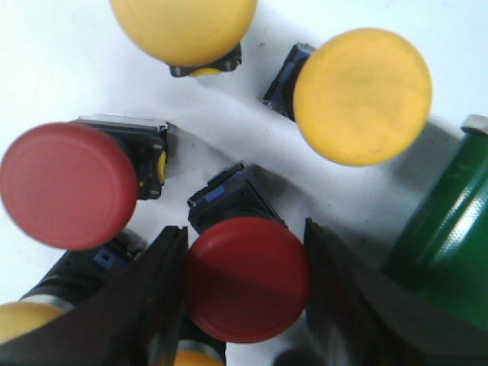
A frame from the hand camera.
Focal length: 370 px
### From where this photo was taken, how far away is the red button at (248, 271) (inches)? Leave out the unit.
4.3

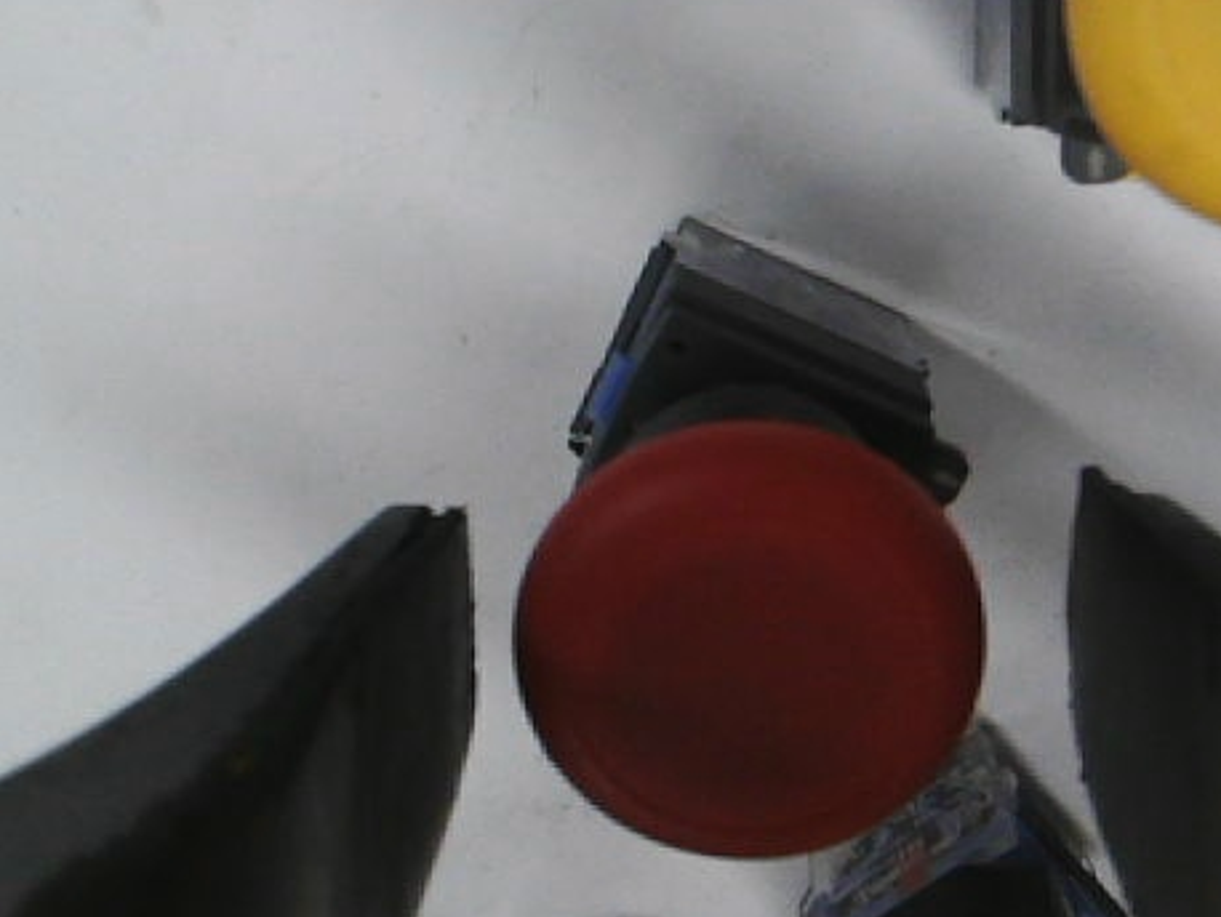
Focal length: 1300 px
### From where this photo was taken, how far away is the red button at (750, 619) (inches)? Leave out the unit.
4.0

